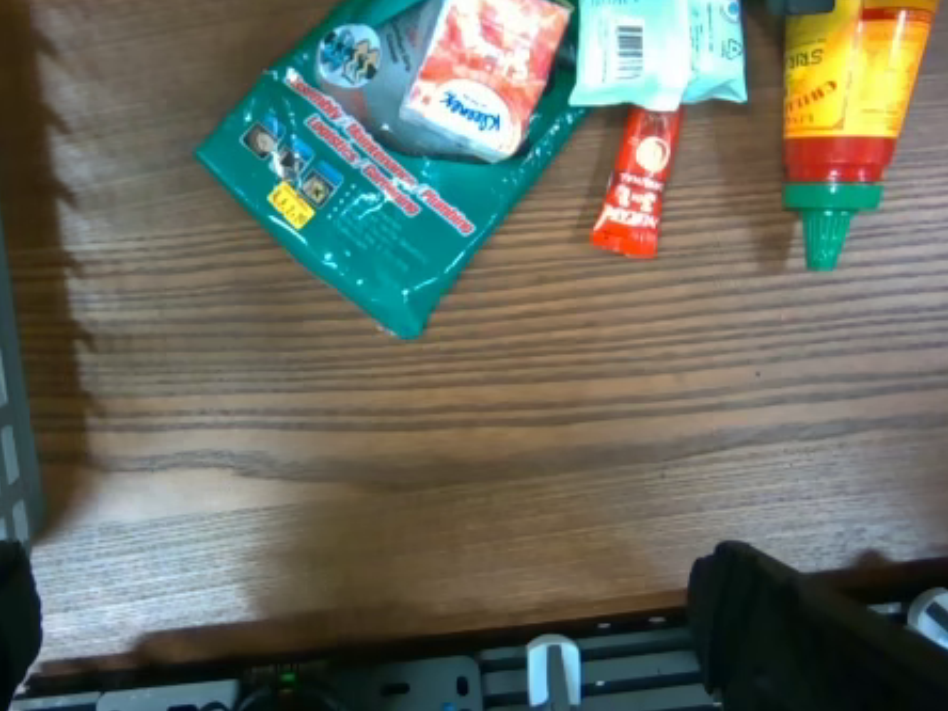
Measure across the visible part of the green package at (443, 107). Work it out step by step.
Physical size ≈ 12.4 cm
Endpoints: (327, 19), (534, 177)
Apparent size = √((534 − 327)² + (177 − 19)²) = 260 px
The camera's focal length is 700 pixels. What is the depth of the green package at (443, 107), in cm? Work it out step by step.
Distance = focal length × physical size / apparent size = 700 × 12.4 / 260 = 33.4 cm
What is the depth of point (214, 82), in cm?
34.8
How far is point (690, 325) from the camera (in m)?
0.363
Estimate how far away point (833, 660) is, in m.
0.070
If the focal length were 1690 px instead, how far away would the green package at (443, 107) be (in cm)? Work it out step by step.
Distance = focal length × physical size / apparent size = 1690 × 12.4 / 260 = 80.6 cm
